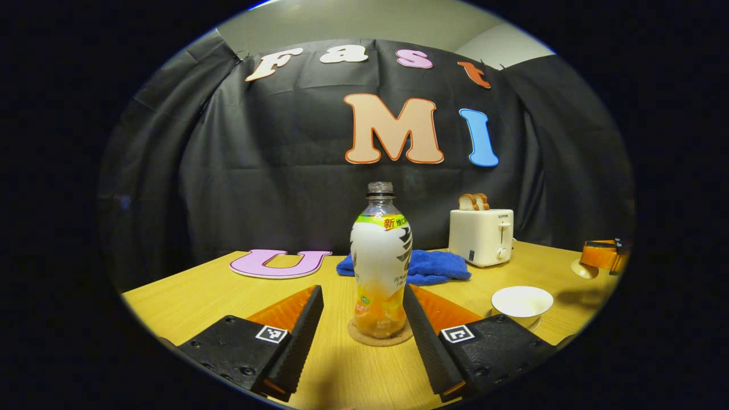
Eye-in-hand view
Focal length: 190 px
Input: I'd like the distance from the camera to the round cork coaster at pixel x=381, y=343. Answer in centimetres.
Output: 16.4
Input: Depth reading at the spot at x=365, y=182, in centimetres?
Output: 60.8
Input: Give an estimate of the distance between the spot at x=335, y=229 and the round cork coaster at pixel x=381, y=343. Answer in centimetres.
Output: 47.8
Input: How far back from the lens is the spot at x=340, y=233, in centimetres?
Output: 61.6
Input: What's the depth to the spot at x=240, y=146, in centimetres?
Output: 54.2
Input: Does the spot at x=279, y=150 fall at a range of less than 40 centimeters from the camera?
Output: no
